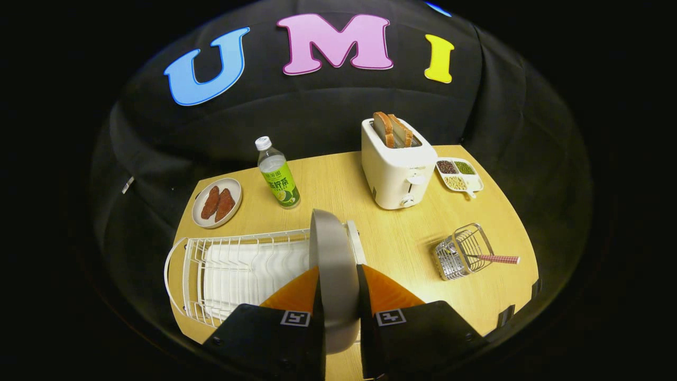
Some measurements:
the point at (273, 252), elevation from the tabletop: 0.020 m.
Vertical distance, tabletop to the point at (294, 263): 0.020 m.
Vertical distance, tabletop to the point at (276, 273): 0.017 m.
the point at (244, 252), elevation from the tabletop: 0.020 m.
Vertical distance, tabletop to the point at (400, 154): 0.169 m.
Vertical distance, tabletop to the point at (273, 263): 0.019 m.
